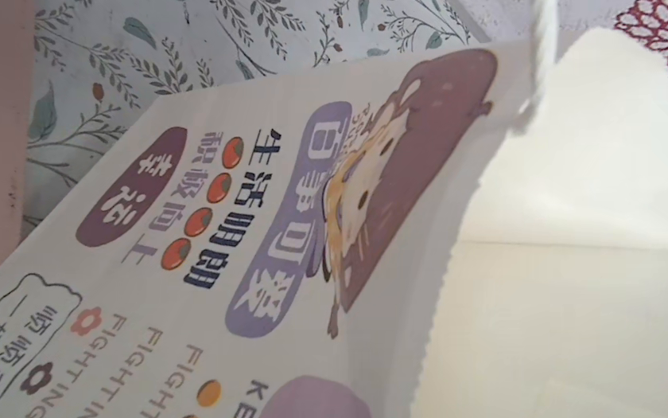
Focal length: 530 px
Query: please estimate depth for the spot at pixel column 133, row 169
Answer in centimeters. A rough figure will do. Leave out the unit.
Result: 26
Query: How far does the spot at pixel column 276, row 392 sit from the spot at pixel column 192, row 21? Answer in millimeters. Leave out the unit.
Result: 300
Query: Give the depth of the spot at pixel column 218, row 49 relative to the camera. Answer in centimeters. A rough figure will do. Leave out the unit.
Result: 38
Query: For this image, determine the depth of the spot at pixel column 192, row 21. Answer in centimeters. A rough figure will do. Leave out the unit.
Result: 37
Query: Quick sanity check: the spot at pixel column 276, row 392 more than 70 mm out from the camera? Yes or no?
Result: Yes
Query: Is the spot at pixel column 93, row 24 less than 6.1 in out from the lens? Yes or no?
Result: No
